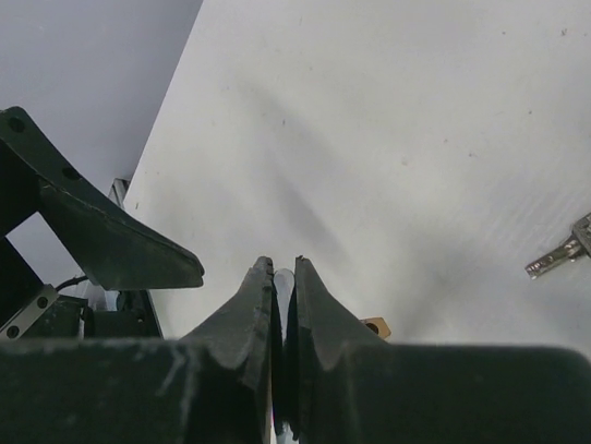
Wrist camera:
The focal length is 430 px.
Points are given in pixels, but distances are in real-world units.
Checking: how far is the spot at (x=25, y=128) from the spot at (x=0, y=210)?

~4.1 cm

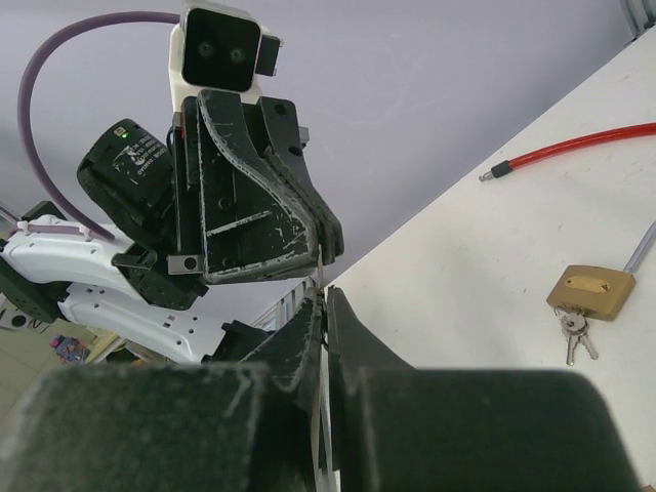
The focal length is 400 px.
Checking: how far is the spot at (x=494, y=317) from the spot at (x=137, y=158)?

~36.4 cm

